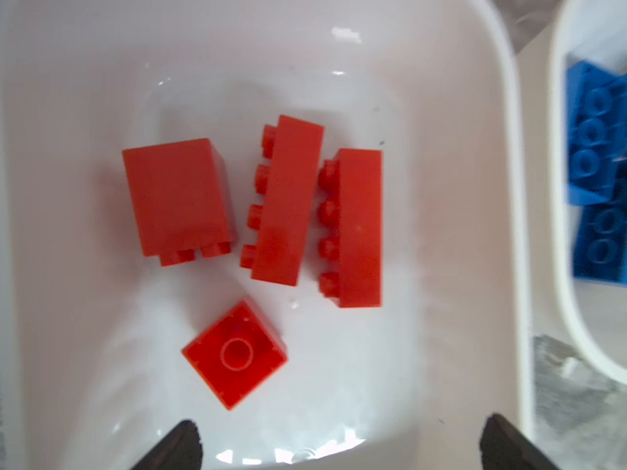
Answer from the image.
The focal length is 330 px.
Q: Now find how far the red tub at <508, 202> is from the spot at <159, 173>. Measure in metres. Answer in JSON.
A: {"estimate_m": 0.129}
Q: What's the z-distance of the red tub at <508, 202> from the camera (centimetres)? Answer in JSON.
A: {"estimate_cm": 11.1}
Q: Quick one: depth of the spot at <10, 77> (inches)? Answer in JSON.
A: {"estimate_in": 3.9}
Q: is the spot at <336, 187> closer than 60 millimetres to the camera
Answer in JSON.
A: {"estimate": false}
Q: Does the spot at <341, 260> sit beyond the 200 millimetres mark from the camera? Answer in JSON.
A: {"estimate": false}
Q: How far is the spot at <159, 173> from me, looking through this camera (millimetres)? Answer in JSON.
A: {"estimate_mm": 130}
